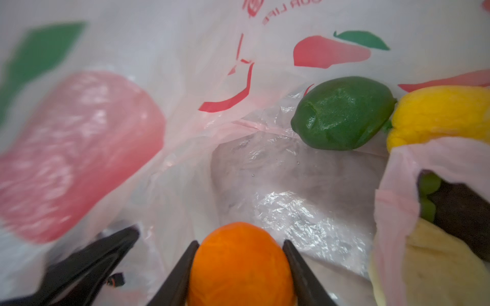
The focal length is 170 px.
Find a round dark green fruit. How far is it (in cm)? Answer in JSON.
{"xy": [346, 109], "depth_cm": 14.8}
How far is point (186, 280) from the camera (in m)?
0.070
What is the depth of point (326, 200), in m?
0.192
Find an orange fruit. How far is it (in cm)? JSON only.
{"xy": [240, 272], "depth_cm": 6.7}
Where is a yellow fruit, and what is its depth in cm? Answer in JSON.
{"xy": [438, 112], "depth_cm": 12.1}
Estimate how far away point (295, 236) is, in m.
0.199
